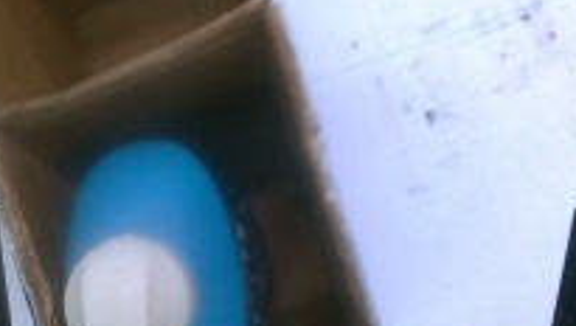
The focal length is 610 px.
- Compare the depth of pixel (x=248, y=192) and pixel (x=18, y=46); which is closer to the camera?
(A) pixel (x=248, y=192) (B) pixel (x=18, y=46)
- (B) pixel (x=18, y=46)
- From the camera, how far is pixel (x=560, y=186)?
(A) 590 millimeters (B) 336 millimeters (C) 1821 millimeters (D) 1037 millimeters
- (B) 336 millimeters
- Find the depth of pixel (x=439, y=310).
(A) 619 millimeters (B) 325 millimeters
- (B) 325 millimeters
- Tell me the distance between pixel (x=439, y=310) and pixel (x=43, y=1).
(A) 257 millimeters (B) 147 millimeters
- (A) 257 millimeters
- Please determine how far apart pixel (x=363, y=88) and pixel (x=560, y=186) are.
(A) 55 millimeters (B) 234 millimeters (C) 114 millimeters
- (C) 114 millimeters
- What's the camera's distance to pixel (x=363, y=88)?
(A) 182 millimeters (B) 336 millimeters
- (B) 336 millimeters
